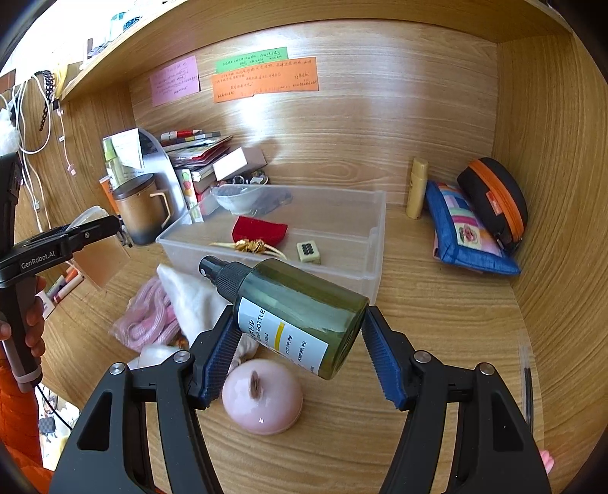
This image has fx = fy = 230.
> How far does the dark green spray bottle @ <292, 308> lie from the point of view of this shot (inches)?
3.5
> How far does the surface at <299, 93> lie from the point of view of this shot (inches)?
13.2
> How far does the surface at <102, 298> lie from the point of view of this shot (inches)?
10.7
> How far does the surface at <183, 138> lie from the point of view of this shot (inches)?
15.4
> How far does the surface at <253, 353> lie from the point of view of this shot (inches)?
7.4
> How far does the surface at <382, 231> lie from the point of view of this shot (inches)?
8.6
